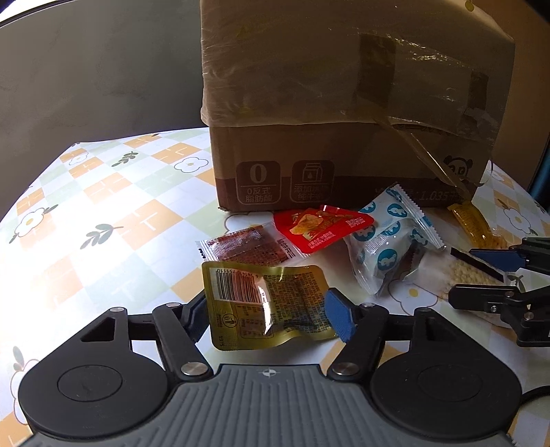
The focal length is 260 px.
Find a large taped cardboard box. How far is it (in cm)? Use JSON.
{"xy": [302, 79], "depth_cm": 15.1}
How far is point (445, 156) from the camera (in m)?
0.198
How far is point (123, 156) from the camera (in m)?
0.335
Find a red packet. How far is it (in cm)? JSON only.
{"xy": [312, 230], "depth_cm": 17.6}
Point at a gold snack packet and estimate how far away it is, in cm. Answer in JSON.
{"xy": [258, 308], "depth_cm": 13.5}
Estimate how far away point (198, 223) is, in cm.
22.4
